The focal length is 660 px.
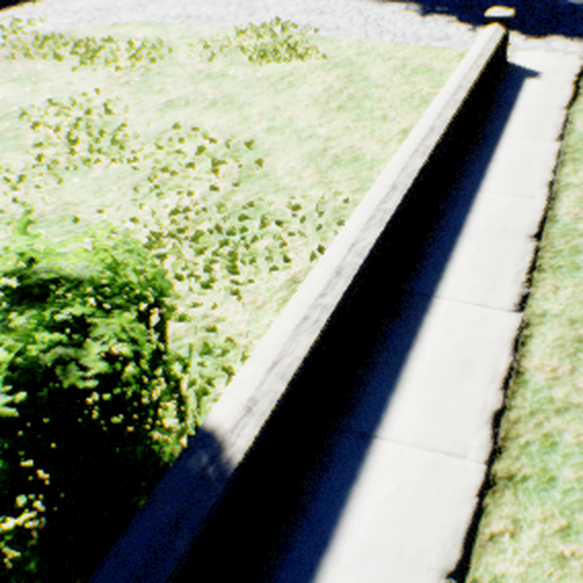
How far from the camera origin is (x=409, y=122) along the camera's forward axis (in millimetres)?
9741

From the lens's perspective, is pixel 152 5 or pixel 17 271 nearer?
pixel 17 271

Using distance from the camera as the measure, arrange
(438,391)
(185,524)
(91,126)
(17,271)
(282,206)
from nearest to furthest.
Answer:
(185,524)
(17,271)
(438,391)
(282,206)
(91,126)

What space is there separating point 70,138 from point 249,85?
10.9 ft

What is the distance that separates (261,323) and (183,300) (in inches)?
34.2

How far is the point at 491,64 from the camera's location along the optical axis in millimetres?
10291

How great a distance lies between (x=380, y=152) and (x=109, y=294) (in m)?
6.03

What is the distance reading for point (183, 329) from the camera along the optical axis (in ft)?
20.2

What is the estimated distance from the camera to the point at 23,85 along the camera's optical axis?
11994 mm

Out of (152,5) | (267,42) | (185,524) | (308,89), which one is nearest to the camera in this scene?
(185,524)

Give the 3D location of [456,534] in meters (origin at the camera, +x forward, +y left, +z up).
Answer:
(4.11, -1.06, -1.51)

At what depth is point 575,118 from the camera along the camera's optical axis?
9269 millimetres

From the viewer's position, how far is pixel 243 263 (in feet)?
22.7

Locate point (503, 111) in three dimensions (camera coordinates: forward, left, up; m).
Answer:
(9.63, -3.29, 2.78)

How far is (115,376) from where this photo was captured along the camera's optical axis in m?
3.92

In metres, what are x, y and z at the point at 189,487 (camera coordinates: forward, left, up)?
(3.69, 0.52, -1.04)

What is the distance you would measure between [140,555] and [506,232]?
197 inches

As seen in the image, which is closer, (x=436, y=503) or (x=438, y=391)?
(x=436, y=503)

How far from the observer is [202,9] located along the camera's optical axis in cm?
1615

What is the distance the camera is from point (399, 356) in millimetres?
5462

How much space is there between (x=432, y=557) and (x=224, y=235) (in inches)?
173

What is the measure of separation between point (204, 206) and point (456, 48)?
24.7 ft

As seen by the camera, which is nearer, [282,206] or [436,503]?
[436,503]
